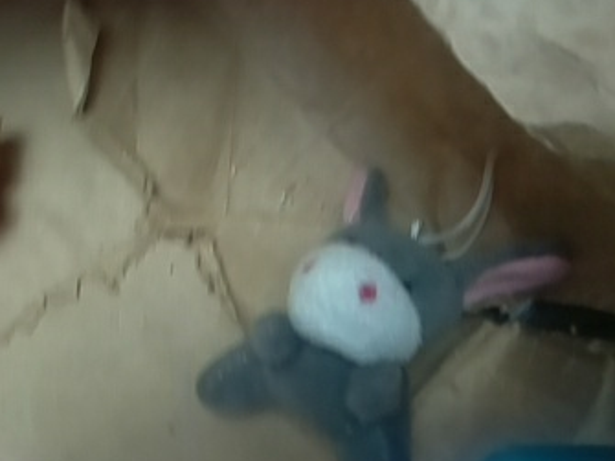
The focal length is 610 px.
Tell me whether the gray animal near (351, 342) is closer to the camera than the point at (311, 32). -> yes
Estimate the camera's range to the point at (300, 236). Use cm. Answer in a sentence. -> The point at (300, 236) appears at a camera distance of 19.1 cm.
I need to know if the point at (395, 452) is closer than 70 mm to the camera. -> no
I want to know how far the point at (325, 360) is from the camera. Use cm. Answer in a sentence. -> From where the picture was taken, the point at (325, 360) is about 14.6 cm away.
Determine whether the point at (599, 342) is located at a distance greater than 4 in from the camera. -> yes
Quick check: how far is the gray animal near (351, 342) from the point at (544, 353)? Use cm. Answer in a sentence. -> The segment joining the gray animal near (351, 342) and the point at (544, 353) has a length of 5.3 cm.
